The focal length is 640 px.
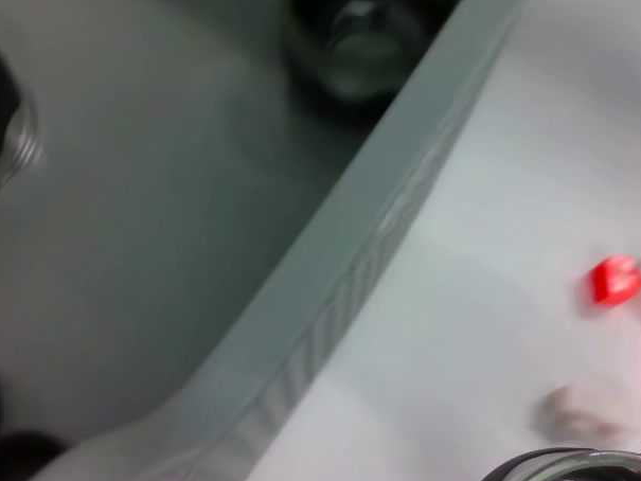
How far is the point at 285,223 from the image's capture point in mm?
287

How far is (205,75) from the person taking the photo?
12.36 inches

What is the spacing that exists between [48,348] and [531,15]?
280mm

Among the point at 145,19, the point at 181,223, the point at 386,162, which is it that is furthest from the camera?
the point at 145,19

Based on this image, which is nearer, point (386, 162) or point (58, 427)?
point (386, 162)

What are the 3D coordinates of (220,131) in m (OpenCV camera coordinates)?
(-0.047, -0.051, 0.304)

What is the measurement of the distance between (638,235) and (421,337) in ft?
0.36

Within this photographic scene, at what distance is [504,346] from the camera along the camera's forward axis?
0.27 metres

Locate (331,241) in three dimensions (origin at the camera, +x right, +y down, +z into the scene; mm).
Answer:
(2, 0, 116)

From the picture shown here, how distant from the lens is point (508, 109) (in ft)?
1.03

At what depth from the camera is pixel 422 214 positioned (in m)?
0.29

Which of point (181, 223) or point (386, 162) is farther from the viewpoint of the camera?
point (181, 223)

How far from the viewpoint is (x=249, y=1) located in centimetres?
33.0

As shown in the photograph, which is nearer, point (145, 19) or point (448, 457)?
point (448, 457)

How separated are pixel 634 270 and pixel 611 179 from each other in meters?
0.05

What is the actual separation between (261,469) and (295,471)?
0.043 ft

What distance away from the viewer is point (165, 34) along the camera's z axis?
0.32 m

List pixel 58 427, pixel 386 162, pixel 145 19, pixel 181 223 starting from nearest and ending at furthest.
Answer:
pixel 386 162 → pixel 58 427 → pixel 181 223 → pixel 145 19

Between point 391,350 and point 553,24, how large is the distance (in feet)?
0.62

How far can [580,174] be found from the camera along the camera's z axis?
302 millimetres

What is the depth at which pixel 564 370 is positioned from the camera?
268 mm

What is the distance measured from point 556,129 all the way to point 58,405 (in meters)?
0.25

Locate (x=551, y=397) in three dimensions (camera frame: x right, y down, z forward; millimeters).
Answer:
(93, 63, 263)
